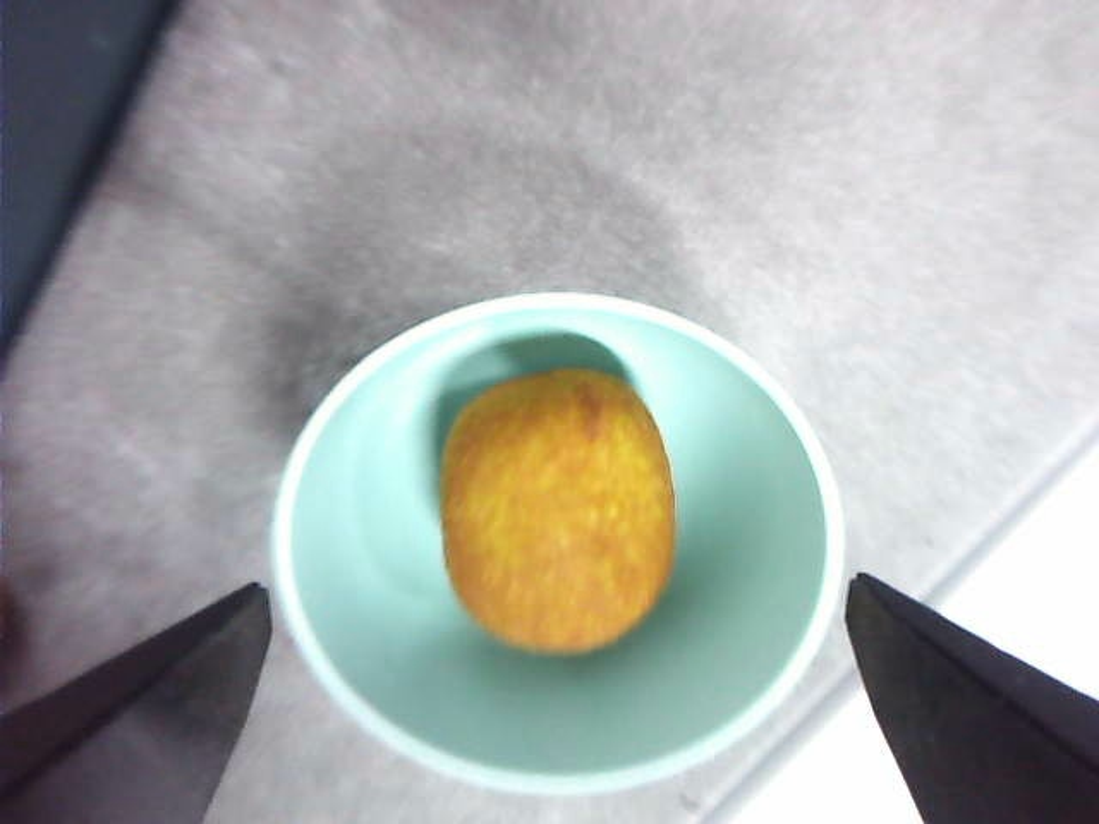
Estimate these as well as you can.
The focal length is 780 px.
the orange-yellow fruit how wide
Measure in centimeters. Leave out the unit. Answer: 5.6
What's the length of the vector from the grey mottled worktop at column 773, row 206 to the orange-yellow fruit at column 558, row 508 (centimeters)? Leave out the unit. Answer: 9.4
